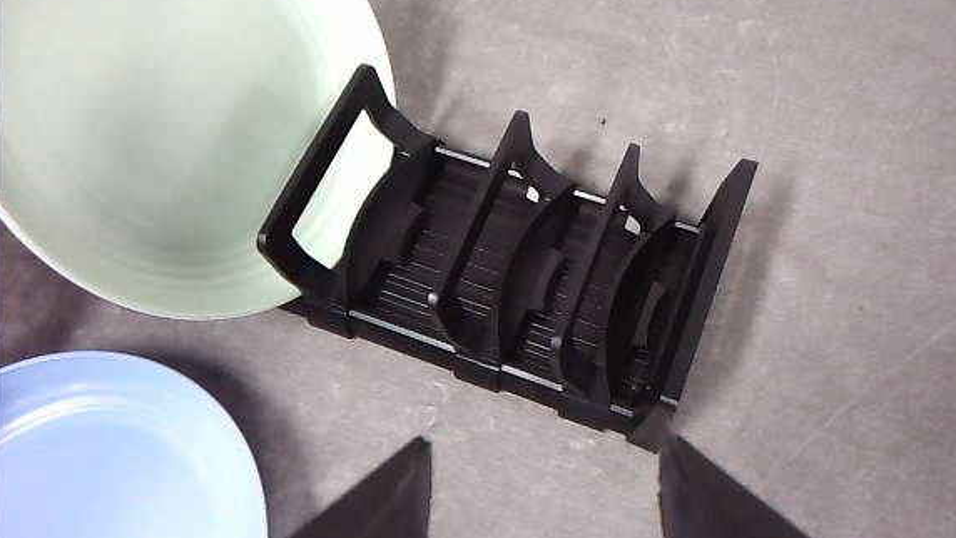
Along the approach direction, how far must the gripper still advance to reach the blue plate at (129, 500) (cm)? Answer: 18.6
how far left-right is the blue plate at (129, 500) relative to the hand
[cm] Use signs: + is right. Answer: -19.1
